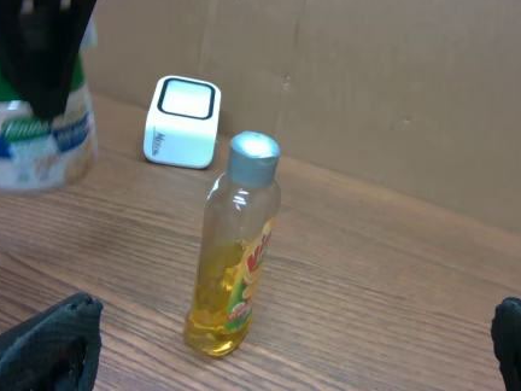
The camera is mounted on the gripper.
Should you shift left or right to be lined up with the yellow bottle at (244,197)?
Options: left | right

left

how much further forward from fingertips to the yellow bottle
Options: 14 cm | 33 cm | 22 cm

14 cm

